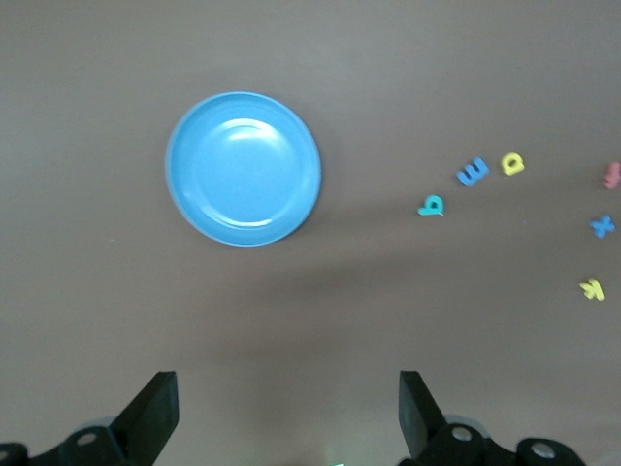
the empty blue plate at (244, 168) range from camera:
19.6 inches
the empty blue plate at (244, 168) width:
7.9 inches
